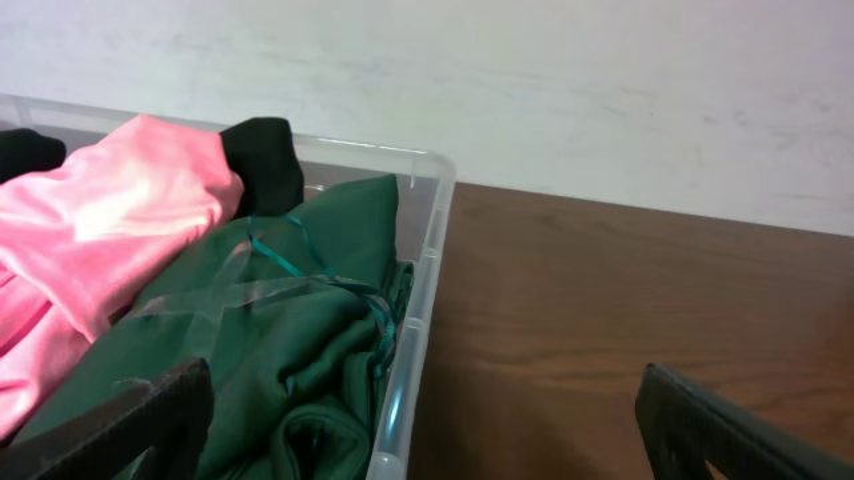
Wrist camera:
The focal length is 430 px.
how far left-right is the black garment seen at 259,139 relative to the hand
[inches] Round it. Roughly 5 inches left for the black garment seen at 259,139.
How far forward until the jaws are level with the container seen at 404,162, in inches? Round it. Close to 10 inches.
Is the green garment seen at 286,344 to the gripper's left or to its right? Looks like left.
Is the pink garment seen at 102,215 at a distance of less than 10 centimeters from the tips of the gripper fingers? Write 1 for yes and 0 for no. 0
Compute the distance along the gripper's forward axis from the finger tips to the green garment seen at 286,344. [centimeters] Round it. 3 centimeters or so.
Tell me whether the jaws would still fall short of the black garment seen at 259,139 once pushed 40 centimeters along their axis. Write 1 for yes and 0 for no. 0
